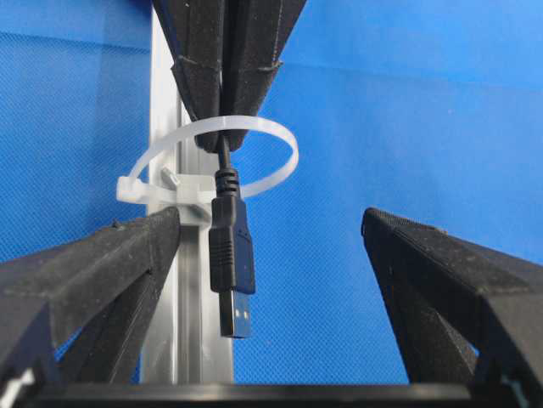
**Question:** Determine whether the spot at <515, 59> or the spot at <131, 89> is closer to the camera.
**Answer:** The spot at <131, 89>

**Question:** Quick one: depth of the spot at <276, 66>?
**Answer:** 0.128 m

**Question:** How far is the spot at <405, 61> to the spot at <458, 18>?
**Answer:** 0.057 m

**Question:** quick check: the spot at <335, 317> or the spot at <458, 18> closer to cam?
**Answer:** The spot at <335, 317>

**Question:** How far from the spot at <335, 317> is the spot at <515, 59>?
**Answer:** 0.198 m

